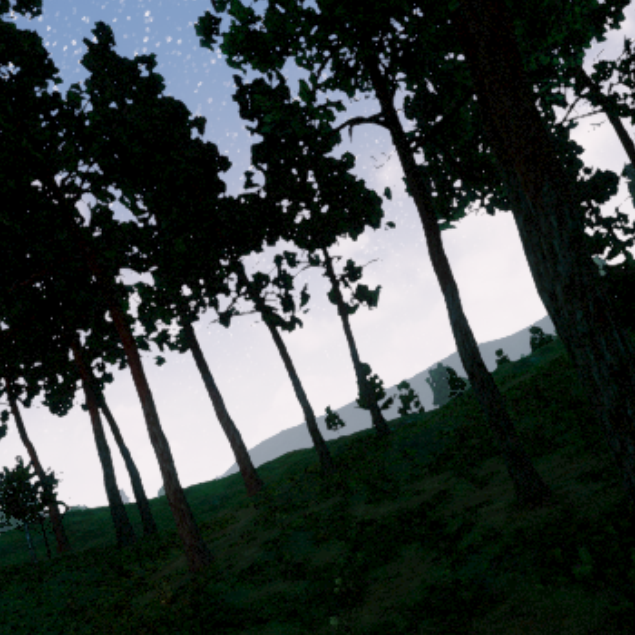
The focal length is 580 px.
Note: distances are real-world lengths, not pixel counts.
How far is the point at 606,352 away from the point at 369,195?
3060 centimetres

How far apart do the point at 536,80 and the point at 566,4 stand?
3471cm

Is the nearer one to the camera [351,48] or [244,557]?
[351,48]

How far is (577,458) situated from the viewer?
18.5 meters

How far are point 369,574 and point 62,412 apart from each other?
2516 centimetres

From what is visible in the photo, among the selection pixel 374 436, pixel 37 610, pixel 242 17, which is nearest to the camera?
pixel 242 17

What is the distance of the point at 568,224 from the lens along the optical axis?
19.7 ft

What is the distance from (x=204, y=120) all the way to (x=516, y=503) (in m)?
30.2

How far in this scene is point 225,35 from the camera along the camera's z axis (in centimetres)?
1540

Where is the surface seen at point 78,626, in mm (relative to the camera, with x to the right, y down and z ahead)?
(-9341, 12281, 23038)

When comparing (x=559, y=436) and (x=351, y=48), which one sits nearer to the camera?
(x=351, y=48)

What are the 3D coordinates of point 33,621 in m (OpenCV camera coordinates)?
(-11.75, 12.75, 24.49)

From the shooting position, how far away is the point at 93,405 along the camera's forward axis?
1401 inches

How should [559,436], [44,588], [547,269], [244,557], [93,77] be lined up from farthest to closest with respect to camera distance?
[93,77] → [44,588] → [244,557] → [559,436] → [547,269]

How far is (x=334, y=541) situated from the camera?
1986 cm

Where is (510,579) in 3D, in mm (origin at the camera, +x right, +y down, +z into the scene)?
(4094, 5551, 11642)

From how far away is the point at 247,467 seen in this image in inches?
1574

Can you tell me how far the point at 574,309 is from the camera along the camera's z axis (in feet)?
19.3

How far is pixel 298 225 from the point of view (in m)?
36.3

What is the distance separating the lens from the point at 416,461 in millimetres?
27285

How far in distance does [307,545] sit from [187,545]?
21.8 ft

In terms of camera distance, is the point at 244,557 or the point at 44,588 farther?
the point at 44,588

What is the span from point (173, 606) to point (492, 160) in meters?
18.9
